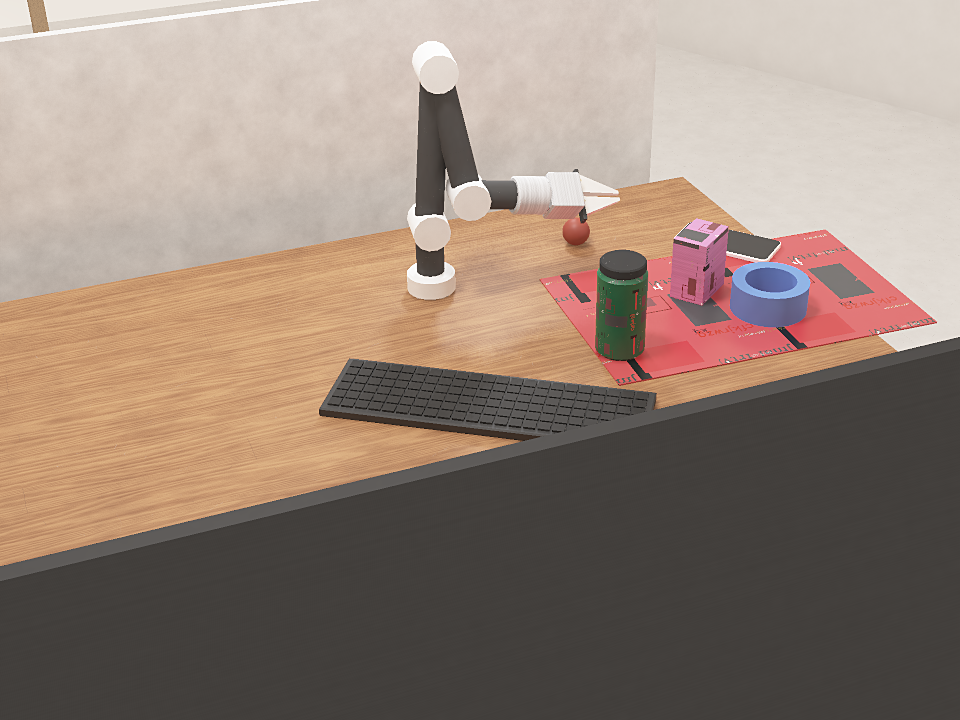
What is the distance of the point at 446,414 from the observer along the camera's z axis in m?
1.779

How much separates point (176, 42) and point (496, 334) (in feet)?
2.299

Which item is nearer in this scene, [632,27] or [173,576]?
[173,576]

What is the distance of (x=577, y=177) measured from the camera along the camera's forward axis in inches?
80.34

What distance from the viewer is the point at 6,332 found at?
6.604 ft

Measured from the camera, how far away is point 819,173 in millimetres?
4443

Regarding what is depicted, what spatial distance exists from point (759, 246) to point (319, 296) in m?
0.707

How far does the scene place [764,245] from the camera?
2179 mm

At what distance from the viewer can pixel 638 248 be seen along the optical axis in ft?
7.223

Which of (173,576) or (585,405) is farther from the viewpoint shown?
(585,405)

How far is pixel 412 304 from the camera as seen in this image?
6.761 ft

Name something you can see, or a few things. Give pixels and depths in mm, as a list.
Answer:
- jar (621, 305): 1854 mm
- keyboard (474, 401): 1803 mm

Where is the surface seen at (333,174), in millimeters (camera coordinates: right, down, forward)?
(-254, -321, 2347)

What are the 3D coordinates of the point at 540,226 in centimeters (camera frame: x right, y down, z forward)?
(10.2, -22.4, 227.6)

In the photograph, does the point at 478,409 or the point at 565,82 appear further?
the point at 565,82

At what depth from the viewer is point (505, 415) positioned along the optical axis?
1.774 m

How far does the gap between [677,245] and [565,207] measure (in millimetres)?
175

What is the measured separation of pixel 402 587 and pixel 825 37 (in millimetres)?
4178
